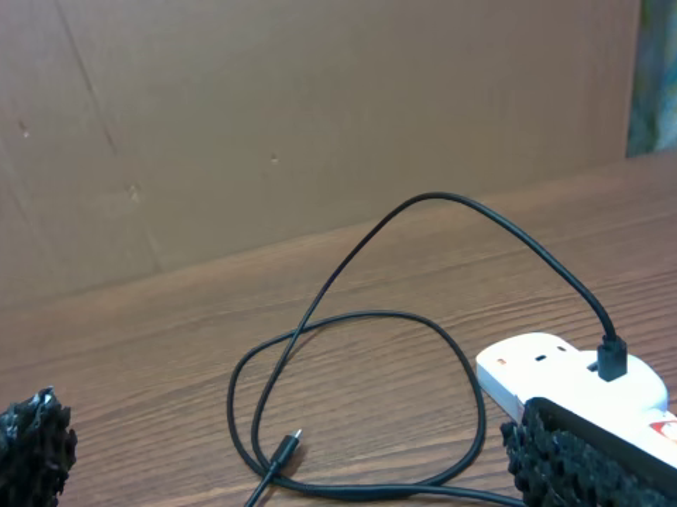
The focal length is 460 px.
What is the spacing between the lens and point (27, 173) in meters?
0.552

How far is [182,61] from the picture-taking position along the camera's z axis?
0.530m

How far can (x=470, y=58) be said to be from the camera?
0.582 meters

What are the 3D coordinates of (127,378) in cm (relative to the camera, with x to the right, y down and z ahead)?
(-20.3, 12.0, 42.4)

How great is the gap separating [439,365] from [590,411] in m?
0.136

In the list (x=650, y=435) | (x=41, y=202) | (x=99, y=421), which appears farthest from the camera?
(x=41, y=202)

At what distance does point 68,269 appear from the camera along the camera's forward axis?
0.609 m

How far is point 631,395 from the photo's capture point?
0.807 feet

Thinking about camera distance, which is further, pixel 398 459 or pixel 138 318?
pixel 138 318

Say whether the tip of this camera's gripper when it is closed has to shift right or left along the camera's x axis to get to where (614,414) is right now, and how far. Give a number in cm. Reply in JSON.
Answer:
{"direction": "right", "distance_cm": 14.6}

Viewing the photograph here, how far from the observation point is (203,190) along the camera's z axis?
596 mm

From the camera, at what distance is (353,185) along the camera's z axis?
24.58 inches

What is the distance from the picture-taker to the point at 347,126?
1.941 feet

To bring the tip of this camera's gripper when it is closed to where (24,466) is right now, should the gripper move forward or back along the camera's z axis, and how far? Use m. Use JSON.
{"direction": "back", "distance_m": 0.021}

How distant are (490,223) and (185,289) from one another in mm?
387

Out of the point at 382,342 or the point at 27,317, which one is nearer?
the point at 382,342

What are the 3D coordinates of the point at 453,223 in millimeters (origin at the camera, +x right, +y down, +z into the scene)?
(144, -38, 593)

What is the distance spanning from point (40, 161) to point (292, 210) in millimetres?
331

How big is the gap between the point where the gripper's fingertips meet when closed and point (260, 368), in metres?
0.324

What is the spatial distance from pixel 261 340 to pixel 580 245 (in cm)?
33.8

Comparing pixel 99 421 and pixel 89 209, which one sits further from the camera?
pixel 89 209

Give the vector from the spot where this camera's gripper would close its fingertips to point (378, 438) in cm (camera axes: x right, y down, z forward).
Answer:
(3.5, 9.3, 22.2)

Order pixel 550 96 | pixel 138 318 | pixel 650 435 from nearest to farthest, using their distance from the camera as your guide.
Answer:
pixel 650 435
pixel 138 318
pixel 550 96

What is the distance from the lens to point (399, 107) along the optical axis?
0.593m

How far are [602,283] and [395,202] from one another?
28.6 cm

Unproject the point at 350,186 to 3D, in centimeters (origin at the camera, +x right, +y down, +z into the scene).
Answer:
(1.5, -9.1, 62.5)

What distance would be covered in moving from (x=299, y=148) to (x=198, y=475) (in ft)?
1.340
